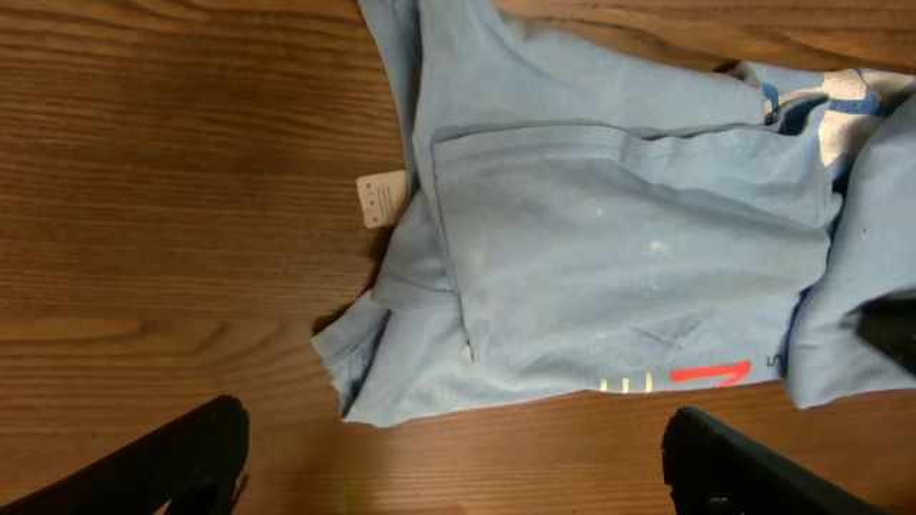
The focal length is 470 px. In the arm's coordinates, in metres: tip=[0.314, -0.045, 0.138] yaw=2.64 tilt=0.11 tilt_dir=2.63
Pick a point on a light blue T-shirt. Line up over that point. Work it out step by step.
Light blue T-shirt: pixel (606, 259)
Going straight down, the gripper lands at: (426, 208)
Offset right in the picture ≈ 0.088 m
Offset up in the picture ≈ -0.028 m
Picture right, in the arm's axes = (cos(yaw), sin(yaw)) = (cos(2.64), sin(2.64)) = (-0.877, 0.481)
Picture up, in the arm's axes = (-sin(yaw), cos(yaw)) = (-0.481, -0.877)
Move = offset right × picture right + offset up × picture up = 0.088 × (-0.877, 0.481) + (-0.028) × (-0.481, -0.877) = (-0.064, 0.067) m
New position = tip + move = (0.314, -0.045) + (-0.064, 0.067) = (0.250, 0.022) m
Length of the move = √((-0.064)² + 0.067²) = 0.093 m
Already lined up (within 0.02 m)? 0.093 ≥ 0.02, so no
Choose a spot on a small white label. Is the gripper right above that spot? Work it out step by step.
Small white label: pixel (382, 186)
Going straight down, the gripper lands at: (426, 208)
Offset right in the picture ≈ -0.020 m
Offset up in the picture ≈ 0.005 m
Picture right, in the arm's axes = (cos(yaw), sin(yaw)) = (cos(2.64), sin(2.64)) = (-0.877, 0.481)
Picture up, in the arm's axes = (-sin(yaw), cos(yaw)) = (-0.481, -0.877)
Move = offset right × picture right + offset up × picture up = -0.020 × (-0.877, 0.481) + 0.005 × (-0.481, -0.877) = (0.015, -0.014) m
New position = tip + move = (0.314, -0.045) + (0.015, -0.014) = (0.329, -0.059) m
Length of the move = √(0.015² + (-0.014)²) = 0.021 m
Lined up (within 0.02 m)? 0.021 ≥ 0.02, so no
